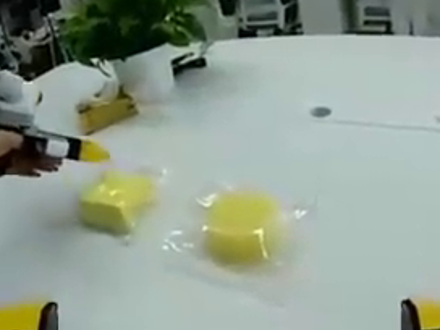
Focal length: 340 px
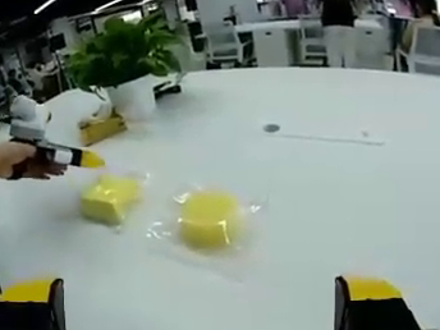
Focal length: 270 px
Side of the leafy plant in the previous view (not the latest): left.
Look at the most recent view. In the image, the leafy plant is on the left.
